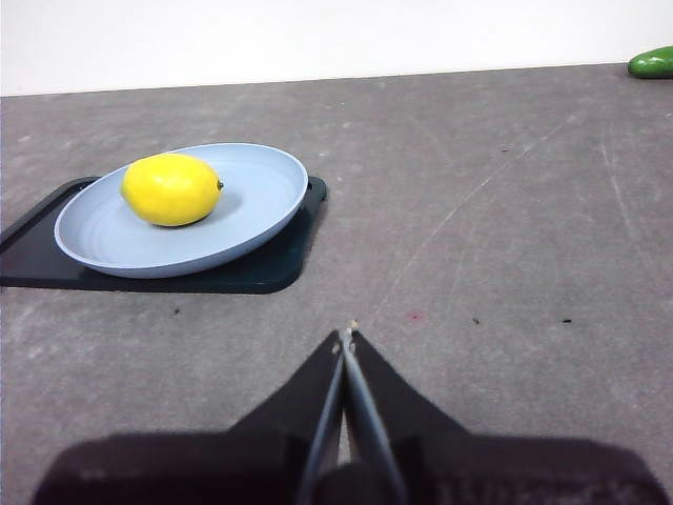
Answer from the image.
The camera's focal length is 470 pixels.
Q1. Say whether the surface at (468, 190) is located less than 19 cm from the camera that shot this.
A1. nope

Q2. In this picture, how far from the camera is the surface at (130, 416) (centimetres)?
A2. The depth is 25.6 cm.

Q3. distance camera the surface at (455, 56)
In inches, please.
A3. Close to 27.9 in.

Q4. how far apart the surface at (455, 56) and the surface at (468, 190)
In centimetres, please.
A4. Close to 37.4 cm.

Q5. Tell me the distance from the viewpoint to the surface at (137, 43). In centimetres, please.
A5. About 73.8 cm from the camera.

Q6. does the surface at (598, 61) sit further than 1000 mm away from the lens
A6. nope

